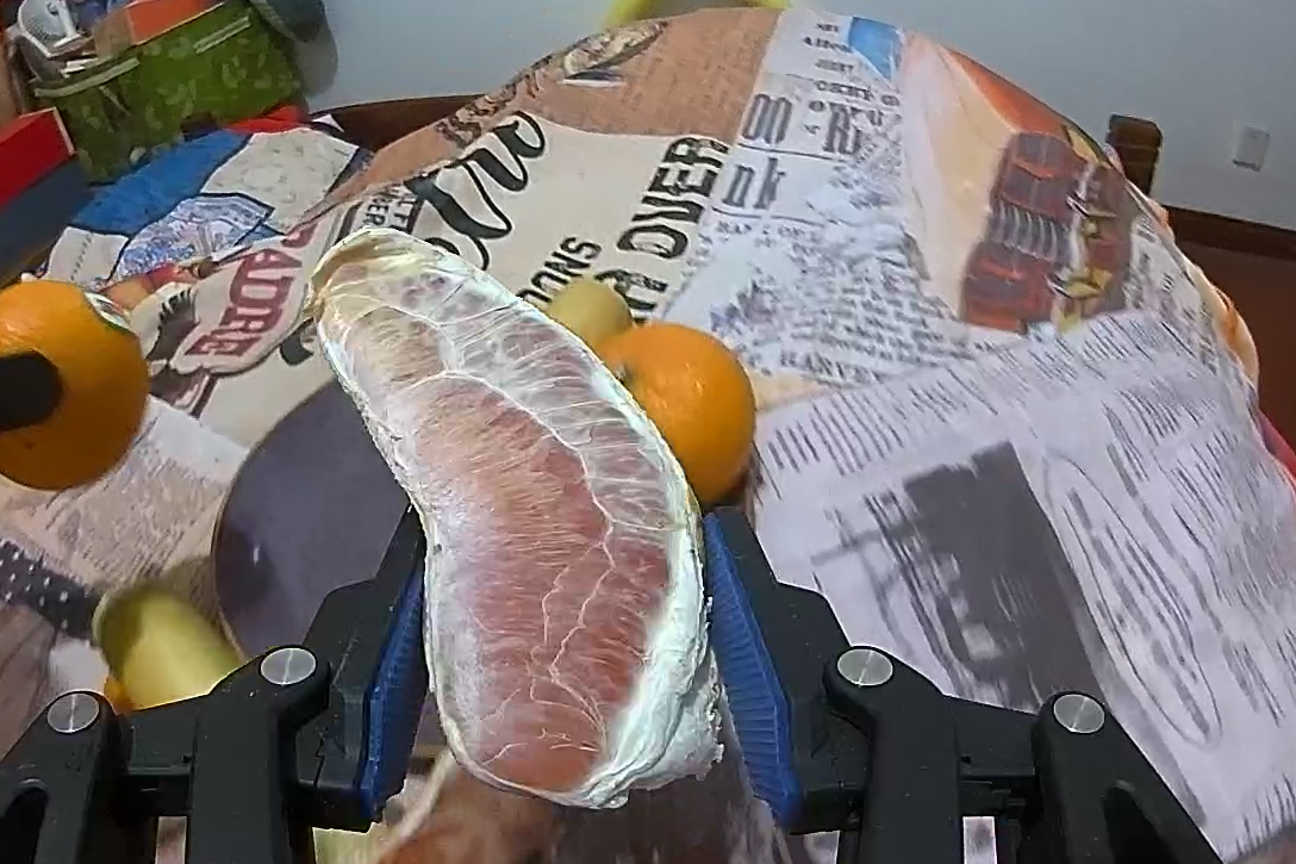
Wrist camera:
need width of the peeled pomelo segment at (566, 615)
1. 0.4cm
2. 1.9cm
3. 4.0cm
4. 0.9cm
3. 4.0cm
Which one is closer to the lens, the yellow-green fruit at (586, 304) or the peeled pomelo segment at (566, 615), in this image?
1. the peeled pomelo segment
2. the yellow-green fruit
1. the peeled pomelo segment
